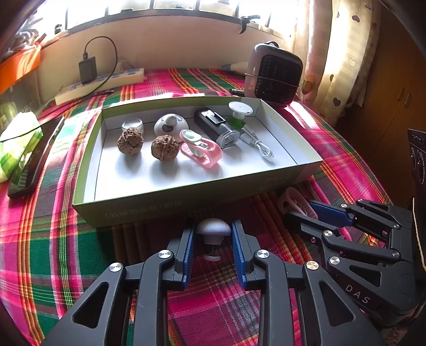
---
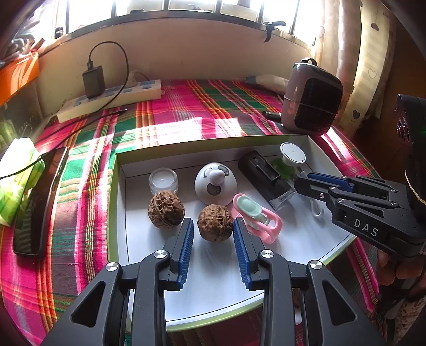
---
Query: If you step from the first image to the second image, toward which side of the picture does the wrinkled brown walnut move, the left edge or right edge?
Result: right edge
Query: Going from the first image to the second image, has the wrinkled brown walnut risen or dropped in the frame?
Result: dropped
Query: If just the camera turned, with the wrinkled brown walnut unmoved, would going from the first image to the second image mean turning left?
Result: yes
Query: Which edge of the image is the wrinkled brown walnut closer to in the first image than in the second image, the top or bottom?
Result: top
